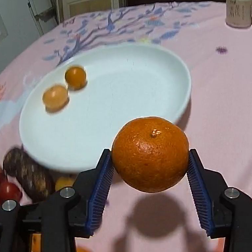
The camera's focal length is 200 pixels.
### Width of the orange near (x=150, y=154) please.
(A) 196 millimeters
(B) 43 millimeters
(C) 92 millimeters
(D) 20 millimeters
(B) 43 millimeters

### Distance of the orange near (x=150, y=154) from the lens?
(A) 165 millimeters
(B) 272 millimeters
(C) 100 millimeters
(C) 100 millimeters

